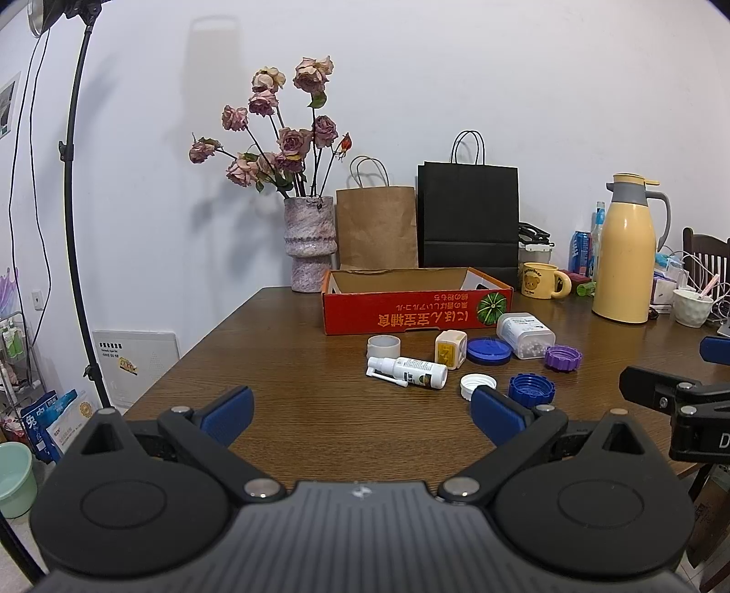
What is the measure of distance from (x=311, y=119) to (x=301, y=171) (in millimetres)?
227

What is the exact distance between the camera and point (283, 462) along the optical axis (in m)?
0.266

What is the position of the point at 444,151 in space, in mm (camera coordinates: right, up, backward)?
(225, 423, -859)

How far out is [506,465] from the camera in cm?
6.5

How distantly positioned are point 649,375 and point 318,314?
605 mm

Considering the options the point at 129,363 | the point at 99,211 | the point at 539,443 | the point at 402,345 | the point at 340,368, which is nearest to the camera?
the point at 539,443

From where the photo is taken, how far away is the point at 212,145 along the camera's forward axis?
716 millimetres

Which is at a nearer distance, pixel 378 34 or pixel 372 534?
pixel 372 534

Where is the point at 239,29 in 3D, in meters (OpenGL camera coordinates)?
(-0.385, 0.853, -0.747)

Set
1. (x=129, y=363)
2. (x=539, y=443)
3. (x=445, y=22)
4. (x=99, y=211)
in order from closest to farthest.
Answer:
(x=539, y=443) → (x=445, y=22) → (x=99, y=211) → (x=129, y=363)

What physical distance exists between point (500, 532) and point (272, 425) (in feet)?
1.009

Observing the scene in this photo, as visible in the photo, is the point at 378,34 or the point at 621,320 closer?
the point at 621,320

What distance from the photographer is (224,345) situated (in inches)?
20.47

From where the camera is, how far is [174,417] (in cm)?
8.4

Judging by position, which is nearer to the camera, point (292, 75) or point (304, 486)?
point (304, 486)

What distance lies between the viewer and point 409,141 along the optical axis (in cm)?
85.4

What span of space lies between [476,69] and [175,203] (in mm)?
992

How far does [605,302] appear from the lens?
0.595 meters

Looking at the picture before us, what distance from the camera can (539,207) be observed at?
89.4cm

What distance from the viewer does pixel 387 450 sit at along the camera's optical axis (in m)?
0.283

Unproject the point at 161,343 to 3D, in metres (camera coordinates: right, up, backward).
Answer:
(-0.692, -0.134, -1.016)

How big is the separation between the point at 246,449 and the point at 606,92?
53.46 inches

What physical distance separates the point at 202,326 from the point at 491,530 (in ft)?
3.615
